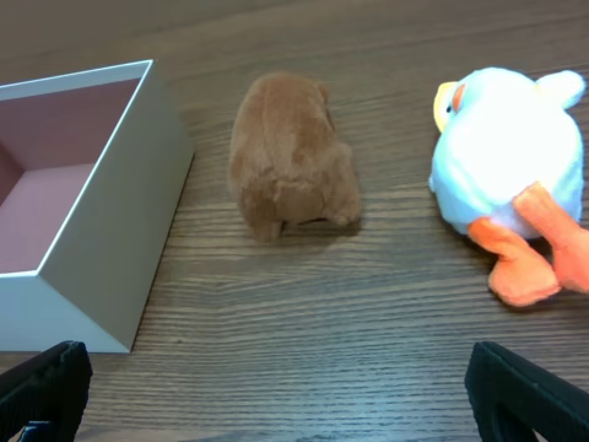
Prompt: Does the end effector need a leftward or rightward shift to align with the white duck toy at (506, 179)?
Response: Right

Prompt: pointing line of jaws within 3 centimetres of the brown plush toy at (293, 183)
(yes/no)
Response: Yes

Prompt: Can you tell how far the brown plush toy at (293, 183) is from the camera? Use centimetres.
Response: 23 centimetres

